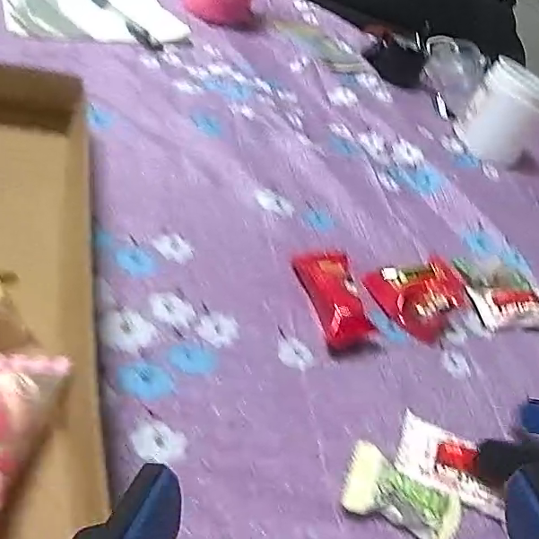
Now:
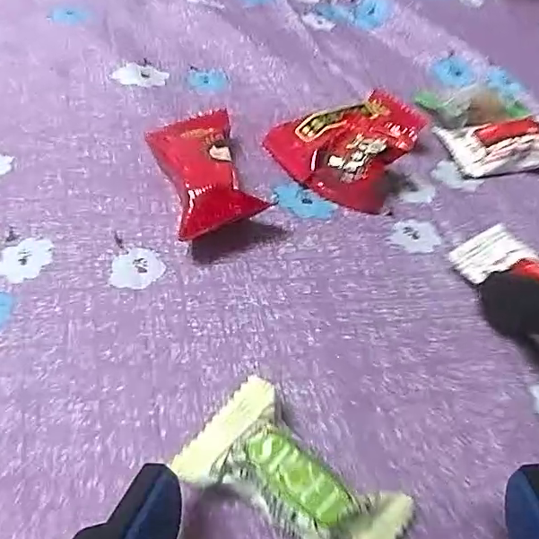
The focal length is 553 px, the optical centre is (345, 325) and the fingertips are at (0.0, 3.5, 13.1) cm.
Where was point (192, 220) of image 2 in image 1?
[337, 332]
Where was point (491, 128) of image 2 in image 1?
[504, 294]
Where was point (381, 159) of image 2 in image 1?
[443, 311]
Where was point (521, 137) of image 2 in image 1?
[523, 303]
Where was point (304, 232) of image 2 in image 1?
[392, 349]
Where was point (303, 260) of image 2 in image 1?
[393, 368]
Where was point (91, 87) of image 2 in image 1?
[239, 202]
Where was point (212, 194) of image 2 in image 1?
[353, 318]
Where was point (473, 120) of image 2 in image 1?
[492, 286]
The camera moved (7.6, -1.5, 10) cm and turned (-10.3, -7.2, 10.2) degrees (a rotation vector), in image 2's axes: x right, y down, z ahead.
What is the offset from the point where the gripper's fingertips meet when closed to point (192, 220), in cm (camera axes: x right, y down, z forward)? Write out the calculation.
In image 1: (337, 332)
Lens distortion: small
With the camera's turn undone = (337, 332) rotated by (10.3, 7.2, -10.2) degrees = (399, 227)
Shift in x = 399 − 192 = 207 px
Pixels from centre = 399 − 345 = 54 px
Depth = (focal length × move right − pixels from centre × move ahead) ÷ shift = (553 × 7.6 − 54 × 10) ÷ 207 = (4202.8 − 540) ÷ 207 = 3662.8 ÷ 207 = 17.7 cm
Right of the camera ≈ -5.1 cm
Down from the camera ≈ -3.5 cm
From the fingertips = (right, down, depth) − fingertips = (-5.1, -3.5, 17.7) − (0.0, 3.5, 13.1) = (-5.1, -7.0, 4.6) cm
Between the fingers? no
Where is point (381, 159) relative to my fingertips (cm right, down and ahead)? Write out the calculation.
In image 1: (443, 311)
Lens distortion: small
With the camera's turn undone = (443, 311) rotated by (10.3, 7.2, -10.2) degrees = (506, 184)
Shift in x = 506 − 381 = 125 px
Pixels from centre = 506 − 345 = 161 px
Depth = (focal length × move right − pixels from centre × move ahead) ÷ shift = (553 × 7.6 − 161 × 10) ÷ 125 = (4202.8 − 1610) ÷ 125 = 2592.8 ÷ 125 = 20.7 cm
Right of the camera ≈ 1.4 cm
Down from the camera ≈ -6.5 cm
From the fingertips = (right, down, depth) − fingertips = (1.4, -6.5, 20.7) − (0.0, 3.5, 13.1) = (1.4, -10.0, 7.6) cm
Between the fingers? no
